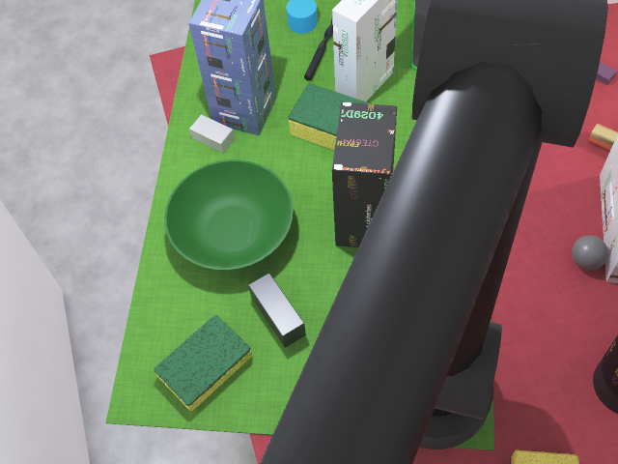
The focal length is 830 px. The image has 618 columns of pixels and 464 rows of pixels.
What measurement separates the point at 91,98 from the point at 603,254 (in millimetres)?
1384

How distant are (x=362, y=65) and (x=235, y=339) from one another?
15.81 inches

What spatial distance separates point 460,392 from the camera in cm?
82.5

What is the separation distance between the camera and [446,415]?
2.994 feet

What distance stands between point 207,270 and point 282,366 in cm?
16.4

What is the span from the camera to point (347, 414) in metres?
0.43

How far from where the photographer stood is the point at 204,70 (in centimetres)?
107.7

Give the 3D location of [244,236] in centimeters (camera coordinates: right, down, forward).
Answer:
(-8.3, 0.6, 107.8)

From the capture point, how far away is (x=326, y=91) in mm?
1145

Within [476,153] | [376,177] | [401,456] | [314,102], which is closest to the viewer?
[401,456]

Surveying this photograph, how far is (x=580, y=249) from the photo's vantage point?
1.01m

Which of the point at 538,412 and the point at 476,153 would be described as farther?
the point at 538,412

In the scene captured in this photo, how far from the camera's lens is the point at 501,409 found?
953mm

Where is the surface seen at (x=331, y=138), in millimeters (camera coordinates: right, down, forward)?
(31, -125, 1121)

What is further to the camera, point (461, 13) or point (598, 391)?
point (598, 391)

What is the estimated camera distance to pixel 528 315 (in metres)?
1.01

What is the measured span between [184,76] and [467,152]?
805 mm
